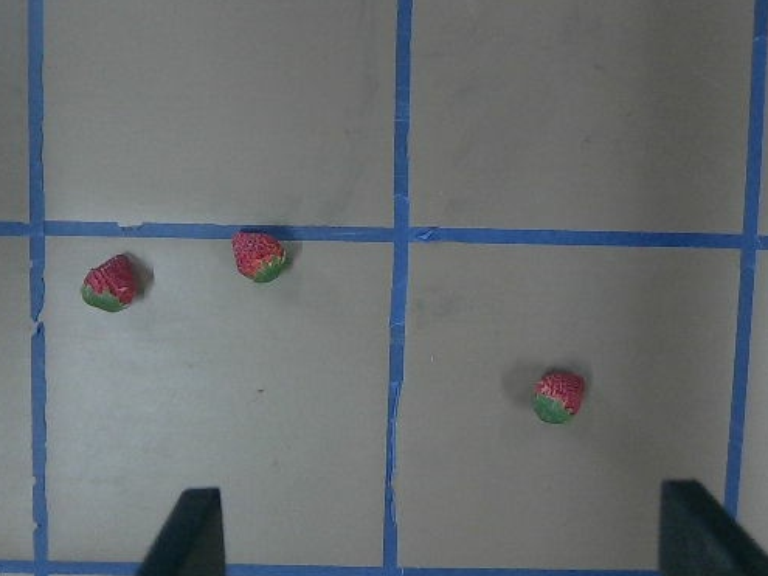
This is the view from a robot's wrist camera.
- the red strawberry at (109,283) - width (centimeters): 3.4
